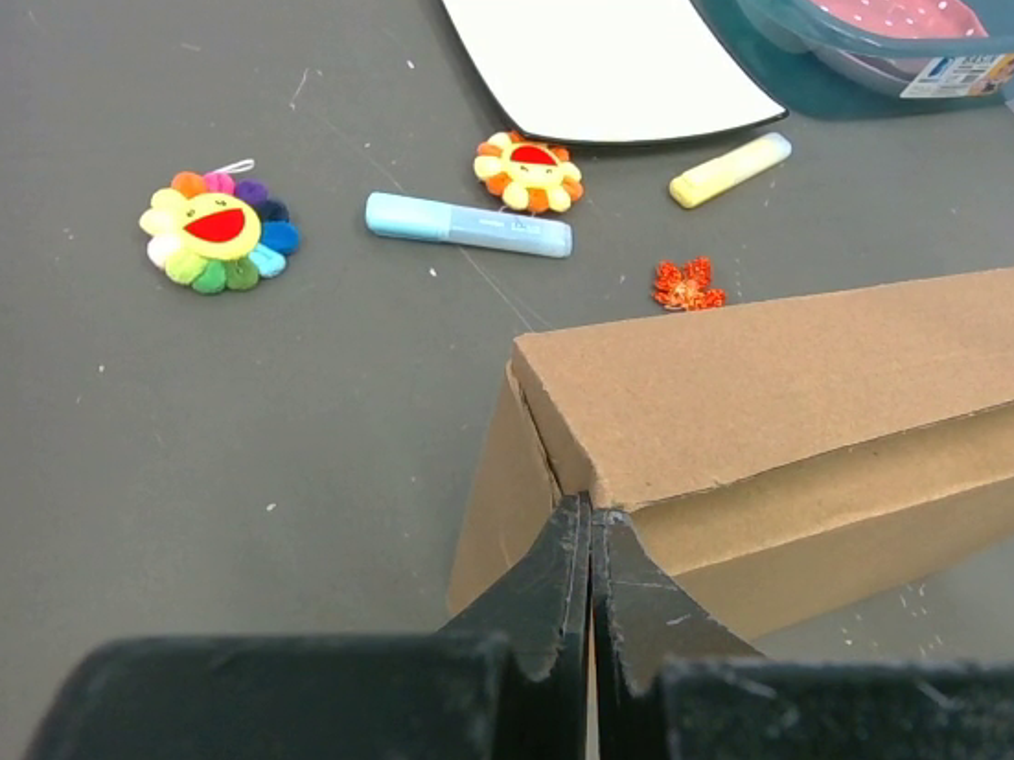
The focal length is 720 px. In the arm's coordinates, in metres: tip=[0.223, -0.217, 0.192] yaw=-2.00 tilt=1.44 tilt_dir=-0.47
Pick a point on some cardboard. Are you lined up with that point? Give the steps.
Cardboard: at (808, 453)
Where the gripper would land if lowered vertically: (591, 515)
Offset right in the picture ~ 0.043 m
Offset up in the picture ~ 0.011 m
Picture right, in the arm's axes = (cos(yaw), sin(yaw)) = (cos(-2.00), sin(-2.00)) = (-0.416, -0.909)
Picture up, in the arm's axes = (-sin(yaw), cos(yaw)) = (0.909, -0.416)
Move = offset right * picture right + offset up * picture up = 0.043 * (-0.416, -0.909) + 0.011 * (0.909, -0.416) = (-0.008, -0.044) m
New position = tip + move = (0.223, -0.217) + (-0.008, -0.044) = (0.215, -0.261) m
Length of the move = sqrt((-0.008)**2 + (-0.044)**2) = 0.045 m
Lined up (within 0.02 m)? 0.045 >= 0.02, so no
